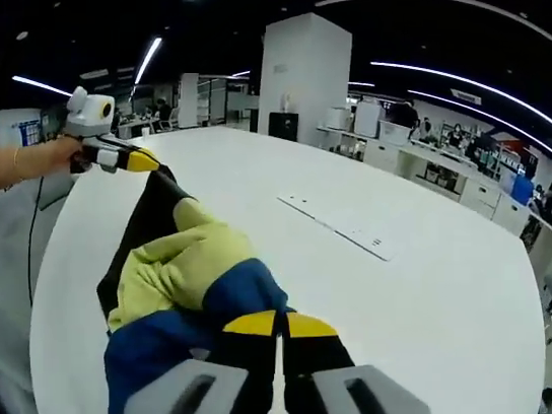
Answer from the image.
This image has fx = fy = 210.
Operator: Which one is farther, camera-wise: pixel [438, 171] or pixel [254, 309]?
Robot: Pixel [438, 171]
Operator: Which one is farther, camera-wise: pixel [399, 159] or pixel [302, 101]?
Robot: Pixel [302, 101]
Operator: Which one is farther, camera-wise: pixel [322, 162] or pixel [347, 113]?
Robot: Pixel [347, 113]
